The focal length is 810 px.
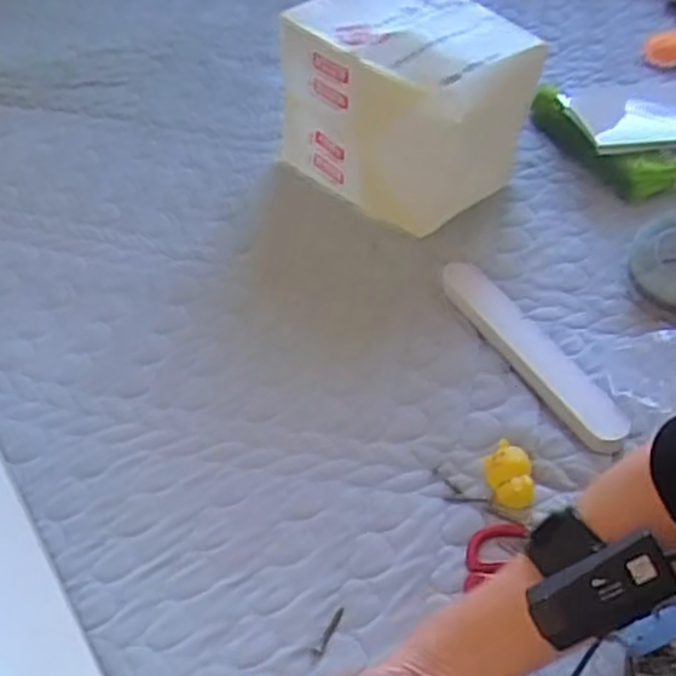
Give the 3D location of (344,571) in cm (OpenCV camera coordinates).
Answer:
(0.5, 18.5, 63.2)

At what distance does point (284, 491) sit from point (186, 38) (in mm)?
711

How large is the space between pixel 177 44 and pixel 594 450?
78.6 centimetres

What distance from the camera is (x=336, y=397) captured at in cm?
75.4

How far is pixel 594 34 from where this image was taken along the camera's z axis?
4.022ft

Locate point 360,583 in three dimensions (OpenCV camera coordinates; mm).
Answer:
(18, 192, 624)

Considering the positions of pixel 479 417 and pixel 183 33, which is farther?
pixel 183 33

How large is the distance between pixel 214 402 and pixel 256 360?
6.3 cm

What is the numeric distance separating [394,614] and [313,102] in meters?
0.547

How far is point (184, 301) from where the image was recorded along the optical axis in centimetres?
83.2

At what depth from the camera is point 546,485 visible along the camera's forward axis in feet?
2.223

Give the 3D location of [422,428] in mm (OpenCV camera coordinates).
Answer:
(76, 82, 725)

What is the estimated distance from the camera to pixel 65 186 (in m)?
0.984

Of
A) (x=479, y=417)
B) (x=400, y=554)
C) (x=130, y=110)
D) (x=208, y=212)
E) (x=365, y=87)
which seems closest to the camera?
(x=400, y=554)

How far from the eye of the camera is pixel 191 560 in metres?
0.642

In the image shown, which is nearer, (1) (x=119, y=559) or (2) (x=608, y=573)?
(2) (x=608, y=573)

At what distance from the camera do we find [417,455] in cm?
70.8

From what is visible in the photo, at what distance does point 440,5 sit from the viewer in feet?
2.965

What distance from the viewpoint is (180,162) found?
101.3cm

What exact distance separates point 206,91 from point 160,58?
0.099 m

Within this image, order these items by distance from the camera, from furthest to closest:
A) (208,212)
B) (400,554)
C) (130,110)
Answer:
(130,110), (208,212), (400,554)

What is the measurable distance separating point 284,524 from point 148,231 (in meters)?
0.414

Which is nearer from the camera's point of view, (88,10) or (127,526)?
(127,526)
